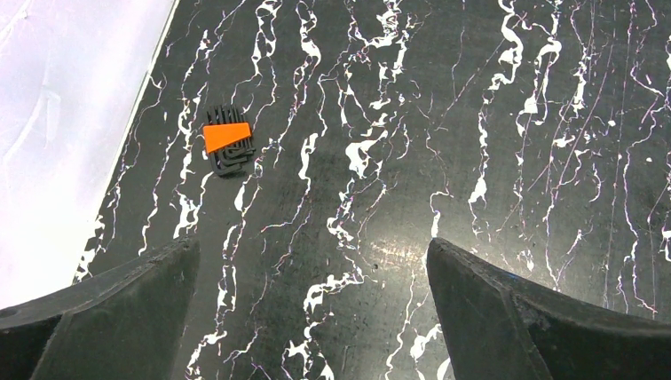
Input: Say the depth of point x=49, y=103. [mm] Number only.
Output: 353
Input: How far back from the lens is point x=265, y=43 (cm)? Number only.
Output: 44.3
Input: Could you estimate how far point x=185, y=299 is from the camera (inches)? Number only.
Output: 5.2
